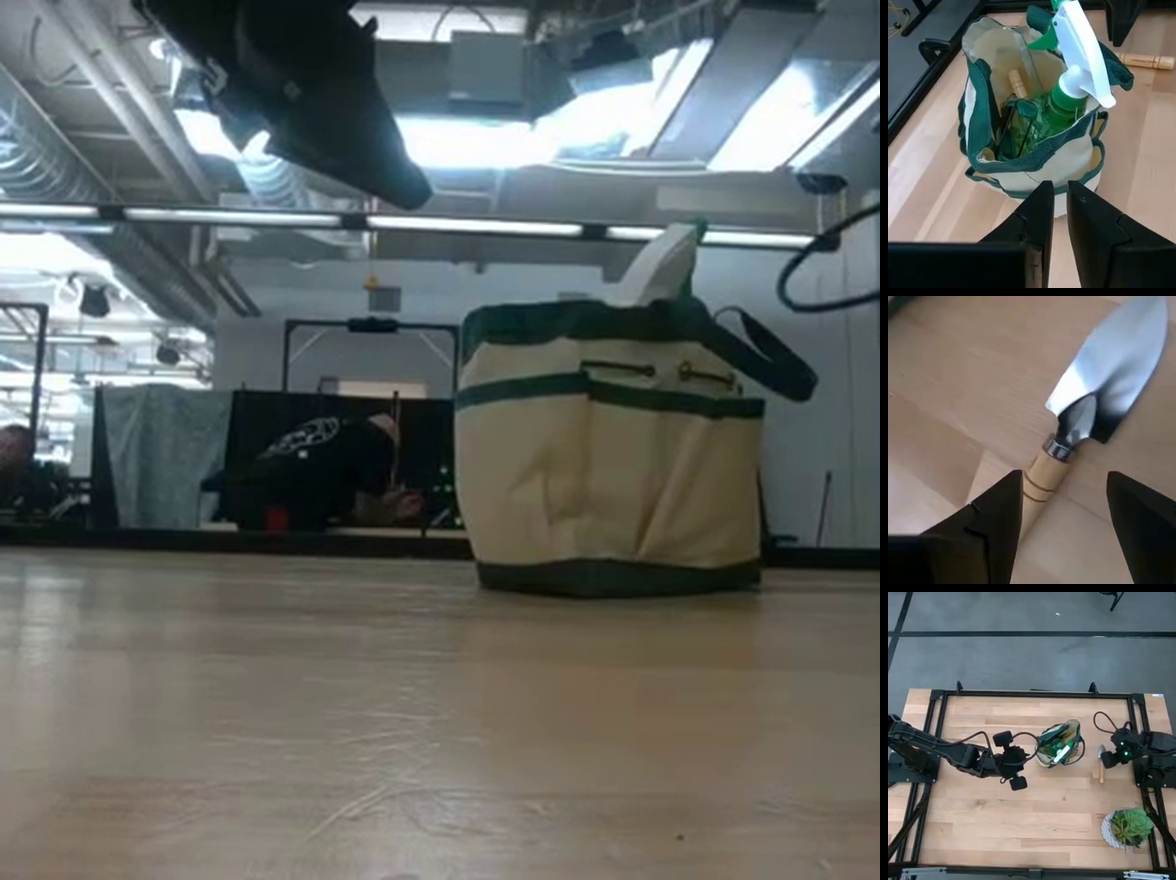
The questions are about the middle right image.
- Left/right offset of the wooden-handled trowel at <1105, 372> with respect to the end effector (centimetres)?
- Right: 1.7 cm
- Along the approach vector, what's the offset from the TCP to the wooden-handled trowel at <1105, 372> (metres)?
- Roughly 0.027 m
